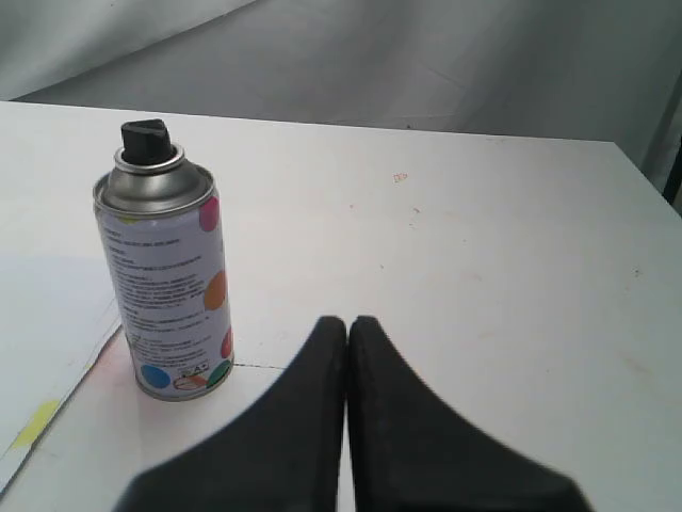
depth reading for the spot at pixel (353,38): 923mm
the spot at pixel (122,410) vs the spot at pixel (285,286) nearer camera: The spot at pixel (122,410)
farther object (the spot at pixel (668,418) | the spot at pixel (433,67)): The spot at pixel (433,67)
viewer distance to the spot at pixel (561,374): 350mm
the spot at pixel (518,262) depth (from camera): 455mm
true distance the spot at pixel (668,418) to the spot at pixel (433,67): 744mm
point-to-point distance the spot at pixel (561,374)–the spot at pixel (285,286): 207mm
